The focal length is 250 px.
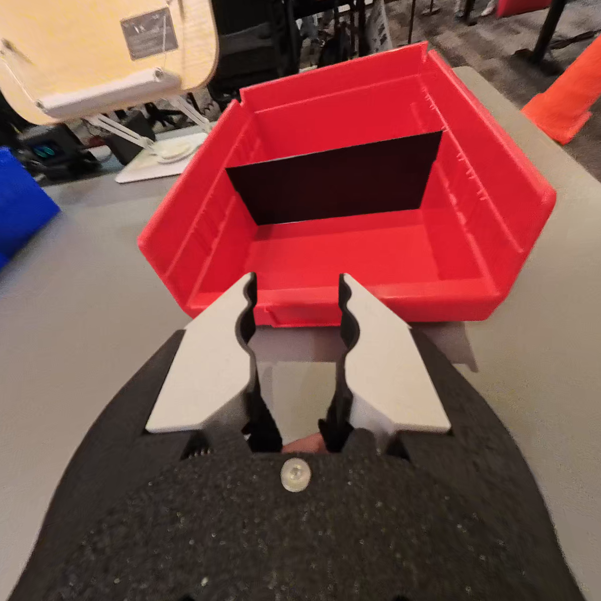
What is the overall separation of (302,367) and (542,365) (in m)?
0.157

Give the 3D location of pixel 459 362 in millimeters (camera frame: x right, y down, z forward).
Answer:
(108, 42, 172)

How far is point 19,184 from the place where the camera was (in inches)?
15.91

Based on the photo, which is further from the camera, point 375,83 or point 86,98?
point 86,98

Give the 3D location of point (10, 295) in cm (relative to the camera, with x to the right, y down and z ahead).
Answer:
(-38.4, -0.7, 33.5)

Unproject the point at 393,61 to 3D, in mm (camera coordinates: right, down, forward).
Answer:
(101, -258, 272)

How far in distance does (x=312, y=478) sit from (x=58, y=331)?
347 millimetres

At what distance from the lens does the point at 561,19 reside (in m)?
2.322

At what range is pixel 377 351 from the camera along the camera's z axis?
0.083m

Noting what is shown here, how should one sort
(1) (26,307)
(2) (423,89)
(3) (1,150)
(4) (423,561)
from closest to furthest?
(4) (423,561)
(2) (423,89)
(1) (26,307)
(3) (1,150)

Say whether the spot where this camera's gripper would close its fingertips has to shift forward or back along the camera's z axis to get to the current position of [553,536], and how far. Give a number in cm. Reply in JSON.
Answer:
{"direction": "back", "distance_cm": 10.7}

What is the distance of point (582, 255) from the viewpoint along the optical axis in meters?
0.199

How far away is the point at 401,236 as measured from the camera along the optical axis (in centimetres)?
24.8

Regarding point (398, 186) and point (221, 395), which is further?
point (398, 186)

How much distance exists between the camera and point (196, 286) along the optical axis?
19.2cm

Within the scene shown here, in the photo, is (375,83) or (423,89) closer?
(423,89)

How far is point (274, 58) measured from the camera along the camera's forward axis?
1384 mm

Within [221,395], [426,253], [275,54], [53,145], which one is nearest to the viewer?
[221,395]

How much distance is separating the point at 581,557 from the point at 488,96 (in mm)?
528

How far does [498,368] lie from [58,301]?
448 millimetres

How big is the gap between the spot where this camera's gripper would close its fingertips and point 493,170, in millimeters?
126

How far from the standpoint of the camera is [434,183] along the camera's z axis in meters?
0.224

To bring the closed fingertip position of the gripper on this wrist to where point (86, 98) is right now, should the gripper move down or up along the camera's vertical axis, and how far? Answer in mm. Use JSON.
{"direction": "up", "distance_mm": 259}

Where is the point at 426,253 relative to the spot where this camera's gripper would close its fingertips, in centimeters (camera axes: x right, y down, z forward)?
(11.5, -2.8, 7.7)

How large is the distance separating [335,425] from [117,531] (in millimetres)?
140

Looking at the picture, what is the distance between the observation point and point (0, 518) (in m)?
0.174

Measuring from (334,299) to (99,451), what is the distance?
127 mm
